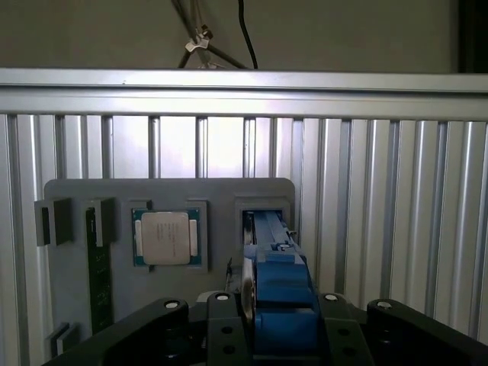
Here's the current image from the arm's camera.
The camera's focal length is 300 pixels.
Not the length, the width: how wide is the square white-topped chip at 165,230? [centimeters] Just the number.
3.6
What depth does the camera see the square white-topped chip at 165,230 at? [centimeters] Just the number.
23.0
